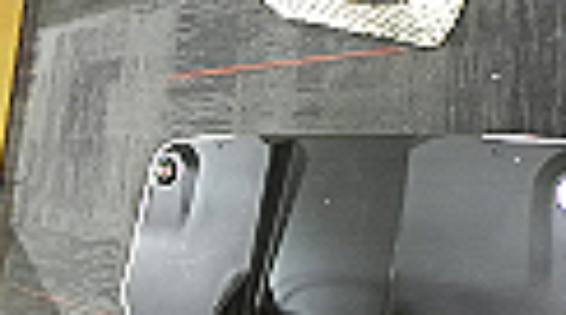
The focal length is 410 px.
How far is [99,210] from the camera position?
114.5cm

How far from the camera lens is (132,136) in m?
1.11

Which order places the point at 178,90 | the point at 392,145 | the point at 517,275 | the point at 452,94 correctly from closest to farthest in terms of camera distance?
the point at 517,275, the point at 392,145, the point at 452,94, the point at 178,90

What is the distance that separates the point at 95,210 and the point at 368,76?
84.0 cm

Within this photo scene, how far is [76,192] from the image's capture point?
120.9 centimetres

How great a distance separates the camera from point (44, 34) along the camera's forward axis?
4.632 ft

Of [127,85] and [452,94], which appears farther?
[127,85]

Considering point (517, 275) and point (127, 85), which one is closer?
point (517, 275)

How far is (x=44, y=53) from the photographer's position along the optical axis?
1.40 metres

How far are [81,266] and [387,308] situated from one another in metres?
0.99

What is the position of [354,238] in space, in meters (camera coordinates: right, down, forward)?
(0.089, 0.100, 0.492)

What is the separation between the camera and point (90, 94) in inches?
48.57

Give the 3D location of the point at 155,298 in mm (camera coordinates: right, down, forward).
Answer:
(-183, 205, 594)

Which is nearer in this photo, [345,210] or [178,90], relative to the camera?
[345,210]

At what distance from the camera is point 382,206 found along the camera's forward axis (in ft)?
1.59

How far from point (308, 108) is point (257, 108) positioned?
12.9 centimetres

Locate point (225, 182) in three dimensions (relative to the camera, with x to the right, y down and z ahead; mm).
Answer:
(-80, 36, 575)

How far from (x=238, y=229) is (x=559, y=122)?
509 mm

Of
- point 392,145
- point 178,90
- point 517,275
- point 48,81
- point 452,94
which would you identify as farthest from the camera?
point 48,81

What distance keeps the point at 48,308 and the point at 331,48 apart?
3.569 feet

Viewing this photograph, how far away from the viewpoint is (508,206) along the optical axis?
0.38 m

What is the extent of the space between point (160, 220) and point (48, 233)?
0.84 metres

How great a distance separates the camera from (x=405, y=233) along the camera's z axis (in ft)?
1.43
